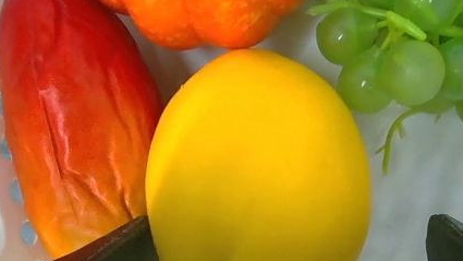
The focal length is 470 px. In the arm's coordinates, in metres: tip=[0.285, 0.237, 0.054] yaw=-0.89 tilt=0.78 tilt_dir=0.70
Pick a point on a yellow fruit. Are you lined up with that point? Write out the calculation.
Yellow fruit: pixel (259, 169)
Going straight down, the gripper lands at: (292, 223)
Gap right in the picture ≈ -0.006 m
Gap up in the picture ≈ 0.021 m
Picture right, in the arm's axes = (cos(yaw), sin(yaw)) = (cos(-0.89), sin(-0.89)) = (0.629, -0.777)
Picture up, in the arm's axes = (-sin(yaw), cos(yaw)) = (0.777, 0.629)
Move = gap right · picture right + gap up · picture up = -0.006 · (0.629, -0.777) + 0.021 · (0.777, 0.629) = (0.013, 0.018) m
New position = tip + move = (0.285, 0.237) + (0.013, 0.018) = (0.298, 0.255) m
Length of the move = √(0.013² + 0.018²) = 0.022 m
Lined up (within 0.02 m)? 0.022 ≥ 0.02, so no
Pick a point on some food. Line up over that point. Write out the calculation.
Food: pixel (80, 93)
Going straight down, the gripper lands at: (292, 223)
Gap right in the picture ≈ -0.061 m
Gap up in the picture ≈ 0.041 m
Picture right, in the arm's axes = (cos(yaw), sin(yaw)) = (cos(-0.89), sin(-0.89)) = (0.629, -0.777)
Picture up, in the arm's axes = (-sin(yaw), cos(yaw)) = (0.777, 0.629)
Move = gap right · picture right + gap up · picture up = -0.061 · (0.629, -0.777) + 0.041 · (0.777, 0.629) = (-0.007, 0.073) m
New position = tip + move = (0.285, 0.237) + (-0.007, 0.073) = (0.278, 0.310) m
Length of the move = √((-0.007)² + 0.073²) = 0.073 m
Already lined up (within 0.02 m)? 0.073 ≥ 0.02, so no
